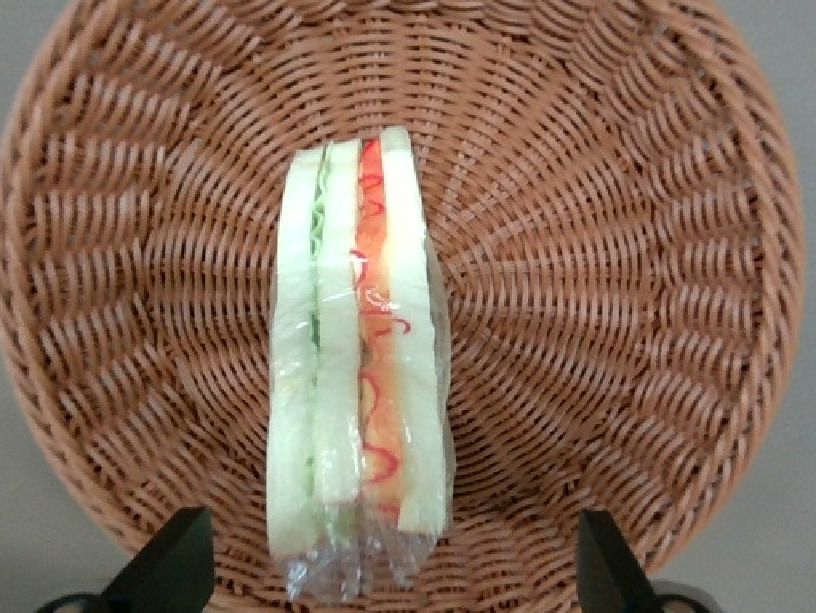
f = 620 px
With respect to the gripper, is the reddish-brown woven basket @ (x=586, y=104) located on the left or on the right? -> right
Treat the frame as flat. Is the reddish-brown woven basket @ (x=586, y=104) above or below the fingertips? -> above
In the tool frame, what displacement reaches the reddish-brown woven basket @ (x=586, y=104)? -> 70 mm right, 124 mm up, 111 mm forward
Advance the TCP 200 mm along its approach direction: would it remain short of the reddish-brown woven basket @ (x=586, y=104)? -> no
